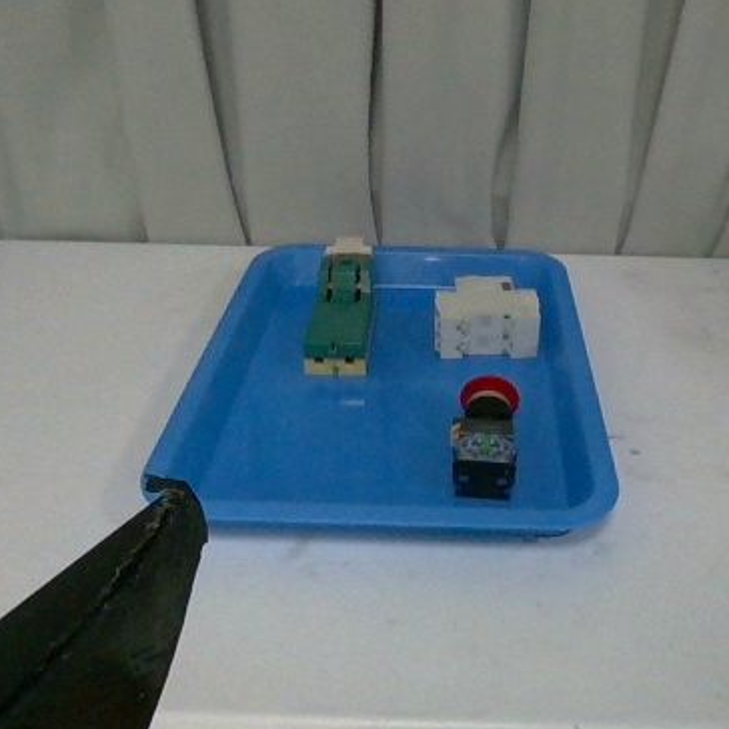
You're trying to reach the blue tray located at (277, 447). Move left or right?
Left
Tool tip moves 790 millimetres along its heading. Still short of the blue tray afterwards? True or false?
False
